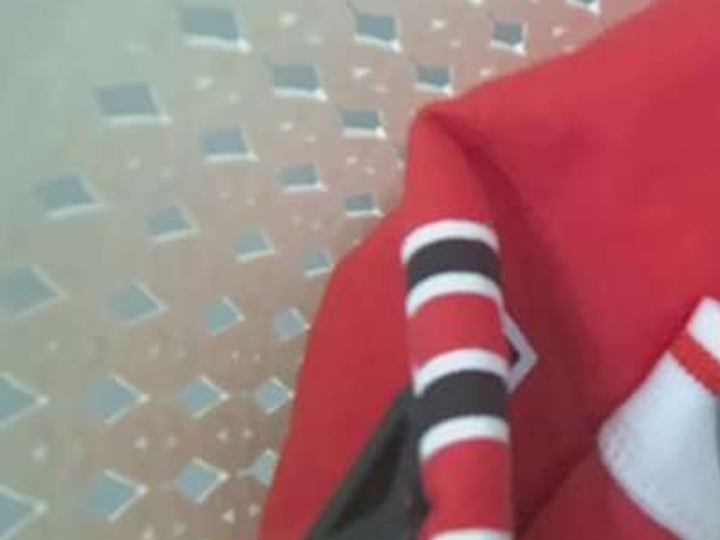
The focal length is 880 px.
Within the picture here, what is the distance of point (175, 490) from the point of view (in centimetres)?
13.9

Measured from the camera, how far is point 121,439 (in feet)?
0.429

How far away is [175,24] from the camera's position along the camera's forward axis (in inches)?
4.35

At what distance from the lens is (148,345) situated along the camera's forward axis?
0.132 m

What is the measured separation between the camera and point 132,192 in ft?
0.398

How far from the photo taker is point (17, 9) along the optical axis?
101 millimetres

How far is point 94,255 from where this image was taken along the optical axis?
0.122 meters

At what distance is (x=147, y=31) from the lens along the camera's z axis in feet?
0.359

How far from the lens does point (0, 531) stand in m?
0.115
